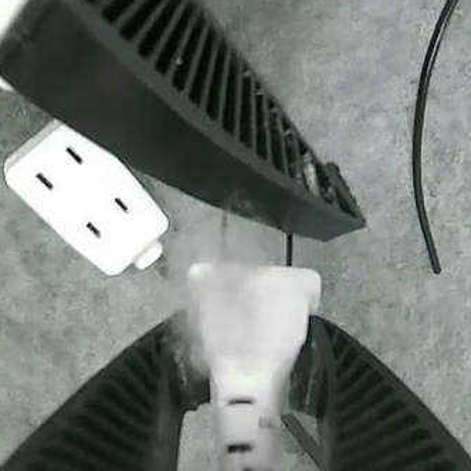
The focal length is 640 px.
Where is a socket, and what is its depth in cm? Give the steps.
Position in the image: (85, 196)
Endpoints: (30, 139), (152, 262)
Span in the image = √((152 - 30)² + (262 - 139)²) = 173 px
Real span ≈ 5.8 cm
Depth = focal length × real span / span in the image = 640 × 5.8 / 173 = 21.5 cm
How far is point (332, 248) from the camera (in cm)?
26.4
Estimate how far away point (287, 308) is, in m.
0.12
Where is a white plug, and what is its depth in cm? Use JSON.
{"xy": [248, 304], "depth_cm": 11.7}
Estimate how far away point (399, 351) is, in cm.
28.6
